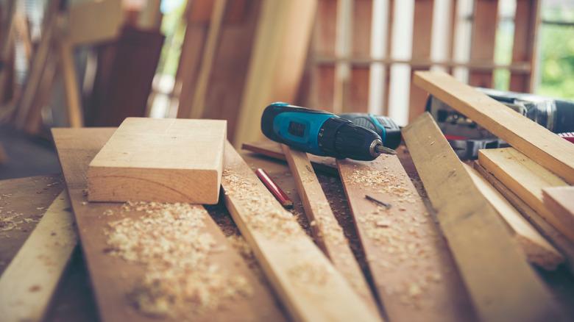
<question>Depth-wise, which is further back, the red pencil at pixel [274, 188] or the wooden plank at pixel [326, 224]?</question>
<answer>The red pencil</answer>
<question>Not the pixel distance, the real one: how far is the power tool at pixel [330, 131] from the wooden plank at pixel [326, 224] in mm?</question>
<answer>236 mm</answer>
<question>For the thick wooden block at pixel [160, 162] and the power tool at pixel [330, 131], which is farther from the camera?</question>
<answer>The power tool</answer>
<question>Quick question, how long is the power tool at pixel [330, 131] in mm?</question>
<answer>199 mm</answer>
